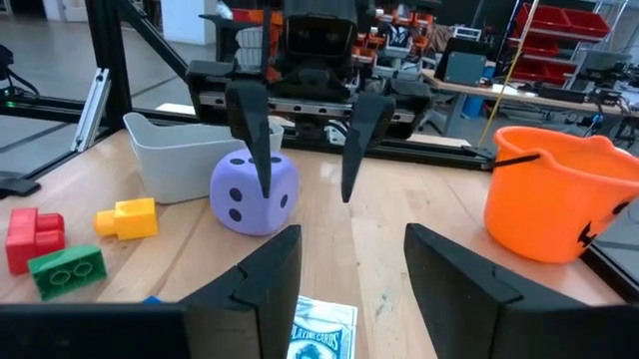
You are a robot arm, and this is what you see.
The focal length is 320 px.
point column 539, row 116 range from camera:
3.8 meters
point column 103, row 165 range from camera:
0.5 meters
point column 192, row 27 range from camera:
4.5 meters
